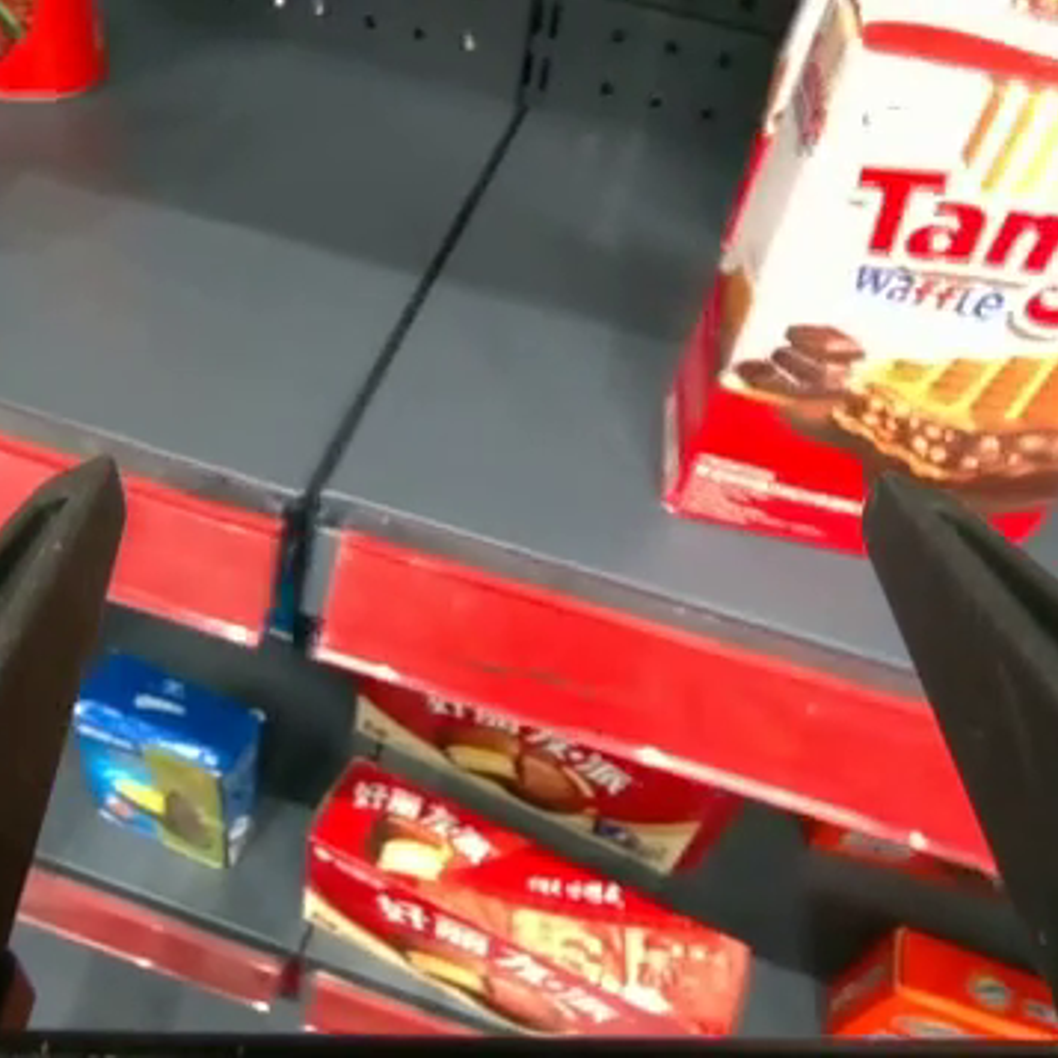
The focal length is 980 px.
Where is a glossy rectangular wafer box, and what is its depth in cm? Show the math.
Pixel: (609, 801)
Edge pixels: (356, 714), (711, 838)
Apparent size = √((711 − 356)² + (838 − 714)²) = 376 px
True size ≈ 24.9 cm
Depth = focal length × true size / apparent size = 980 × 24.9 / 376 = 64.9 cm
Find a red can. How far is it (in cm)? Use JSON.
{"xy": [25, 37], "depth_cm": 41.9}
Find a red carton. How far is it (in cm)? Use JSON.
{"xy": [549, 949], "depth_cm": 50.6}
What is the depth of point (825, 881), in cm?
65.5
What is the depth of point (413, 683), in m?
0.291
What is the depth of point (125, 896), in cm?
61.4
